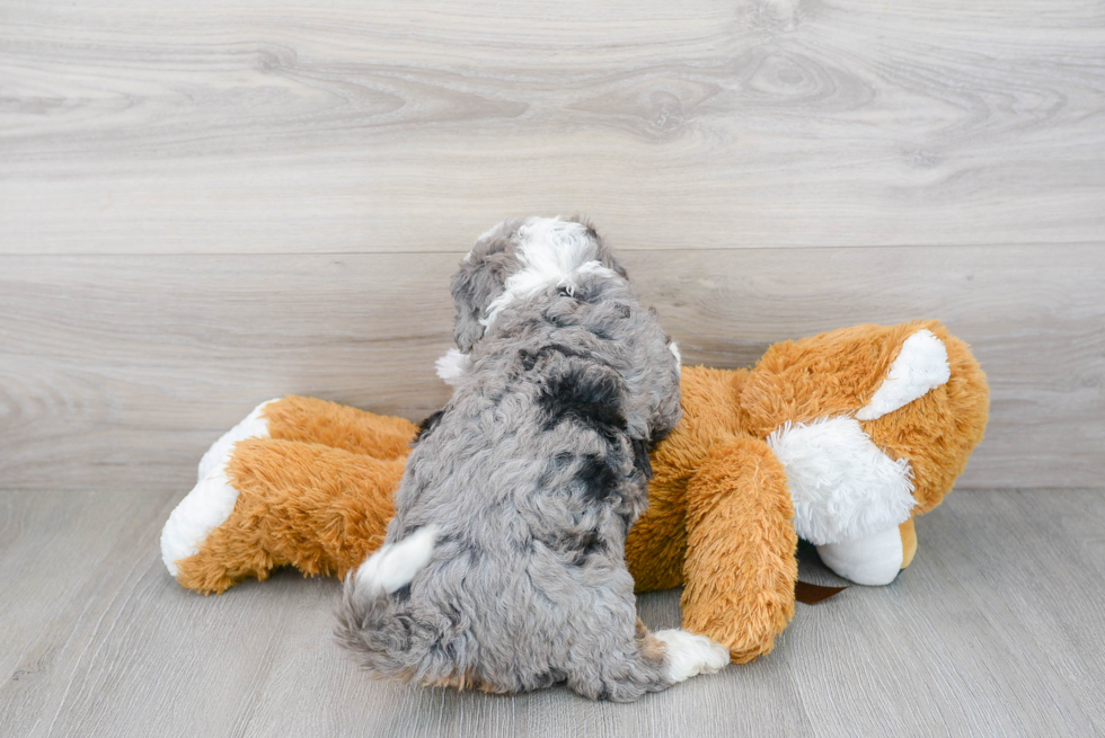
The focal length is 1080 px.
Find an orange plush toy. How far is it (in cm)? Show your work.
Location: (708, 479)
Edges: (167, 524), (979, 439)
Apparent span = sqrt((979 - 167)**2 + (524 - 439)**2) = 816 px
Physical span ~ 59.6 cm
Distance = focal length * physical span / apparent span = 1080 * 59.6 / 816 = 78.9 cm
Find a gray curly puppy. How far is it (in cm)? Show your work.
Location: (529, 486)
Edges: (498, 688), (573, 222)
Apparent span = sqrt((573 - 498)**2 + (688 - 222)**2) = 472 px
Physical span ~ 29.8 cm
Distance = focal length * physical span / apparent span = 1080 * 29.8 / 472 = 68.2 cm
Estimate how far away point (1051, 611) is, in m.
0.793
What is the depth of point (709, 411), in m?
0.805
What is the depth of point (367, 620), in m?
0.647
